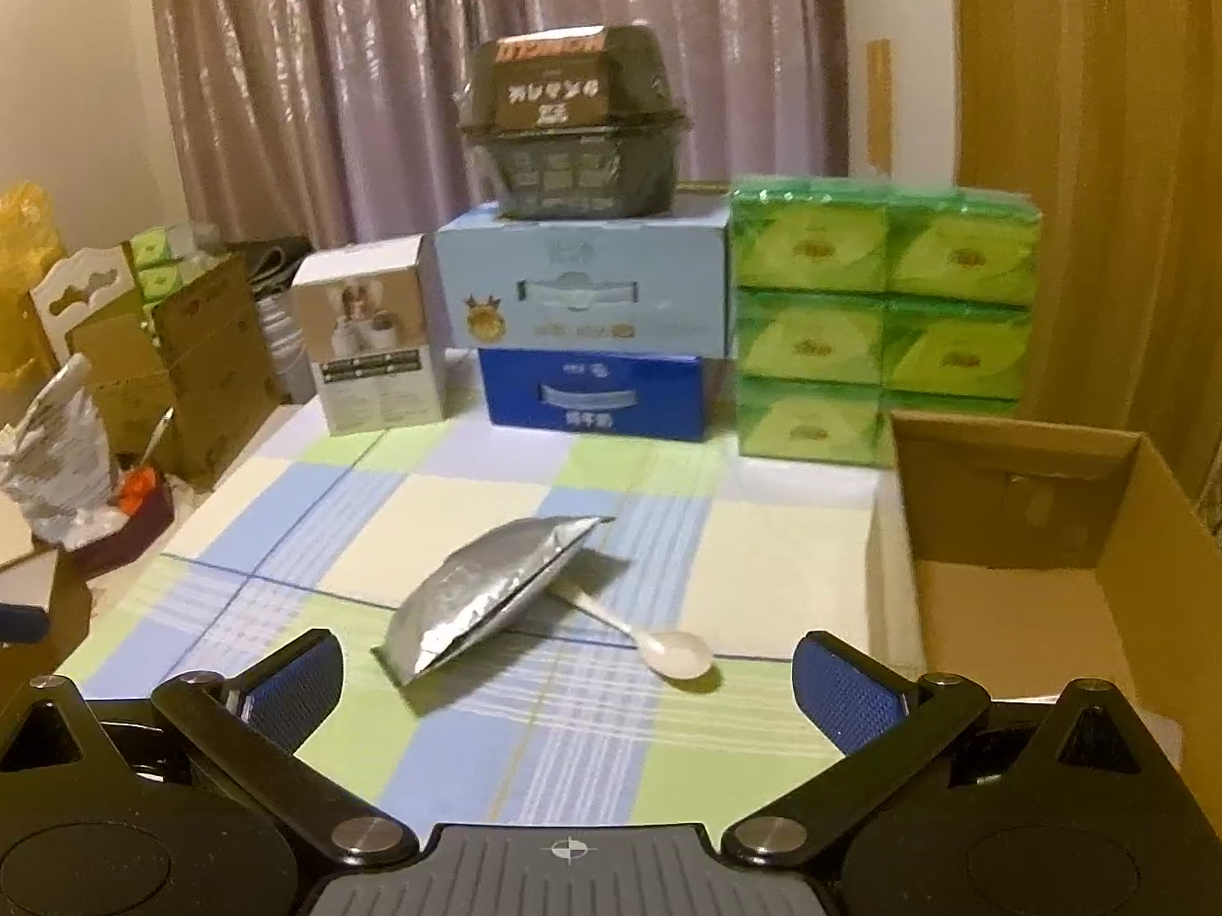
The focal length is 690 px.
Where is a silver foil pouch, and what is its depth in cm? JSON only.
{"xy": [495, 575], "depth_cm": 45.6}
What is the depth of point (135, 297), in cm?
129.8
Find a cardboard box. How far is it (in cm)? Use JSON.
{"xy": [203, 364], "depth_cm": 126.6}
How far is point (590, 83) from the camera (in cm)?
50.2
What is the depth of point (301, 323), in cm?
65.6
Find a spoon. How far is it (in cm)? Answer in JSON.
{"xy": [674, 655], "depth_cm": 43.0}
